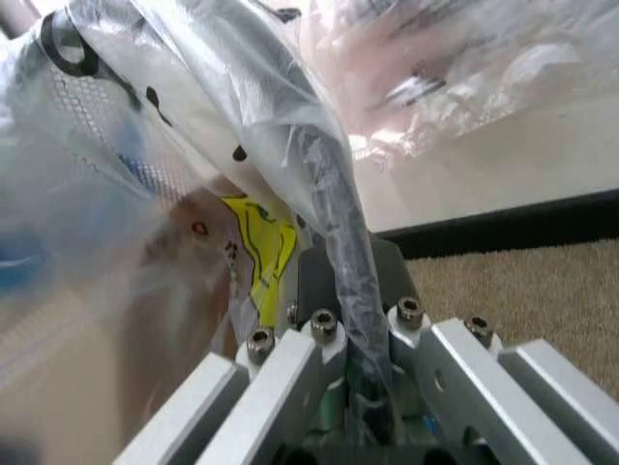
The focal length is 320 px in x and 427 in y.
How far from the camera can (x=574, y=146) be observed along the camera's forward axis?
33.3 cm

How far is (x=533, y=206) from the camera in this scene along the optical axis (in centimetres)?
38.9

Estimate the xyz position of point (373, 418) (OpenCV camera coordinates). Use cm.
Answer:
(2.0, 4.1, 9.4)

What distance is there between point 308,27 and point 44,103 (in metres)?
0.266

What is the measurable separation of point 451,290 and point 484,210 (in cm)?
9.5

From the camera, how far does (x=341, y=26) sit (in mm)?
319

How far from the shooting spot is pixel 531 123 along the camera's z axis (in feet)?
1.120

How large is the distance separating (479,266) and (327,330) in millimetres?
430

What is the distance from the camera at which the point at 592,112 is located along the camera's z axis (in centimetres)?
30.9

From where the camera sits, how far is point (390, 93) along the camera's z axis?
0.318 meters

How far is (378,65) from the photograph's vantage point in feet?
1.030

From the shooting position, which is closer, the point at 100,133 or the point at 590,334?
the point at 100,133

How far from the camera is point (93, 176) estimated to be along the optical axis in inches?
6.42

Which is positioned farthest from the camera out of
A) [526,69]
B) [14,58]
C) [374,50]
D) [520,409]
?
[374,50]

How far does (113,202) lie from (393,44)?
259mm

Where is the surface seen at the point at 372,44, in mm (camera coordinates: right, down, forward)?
(65, -142, 308)

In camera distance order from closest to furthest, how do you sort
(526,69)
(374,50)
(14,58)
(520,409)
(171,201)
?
(520,409)
(14,58)
(171,201)
(526,69)
(374,50)

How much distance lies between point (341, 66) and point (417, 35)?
0.083 m

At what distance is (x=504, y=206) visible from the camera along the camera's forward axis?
1.342ft

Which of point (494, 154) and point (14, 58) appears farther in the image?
point (494, 154)

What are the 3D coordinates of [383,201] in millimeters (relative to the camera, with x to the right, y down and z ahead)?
(122, -42, 499)

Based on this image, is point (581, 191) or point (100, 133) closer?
point (100, 133)
